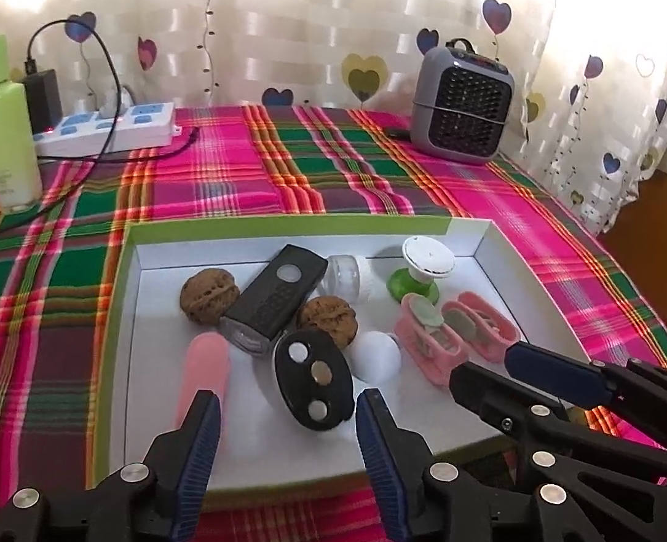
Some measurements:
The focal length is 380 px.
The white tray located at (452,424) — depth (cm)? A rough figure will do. 17 centimeters
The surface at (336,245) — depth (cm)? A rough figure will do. 24 centimeters
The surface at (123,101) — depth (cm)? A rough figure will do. 39 centimeters
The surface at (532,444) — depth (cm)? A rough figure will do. 9 centimeters
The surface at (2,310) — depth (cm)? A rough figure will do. 16 centimeters
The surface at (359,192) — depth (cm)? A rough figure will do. 31 centimeters
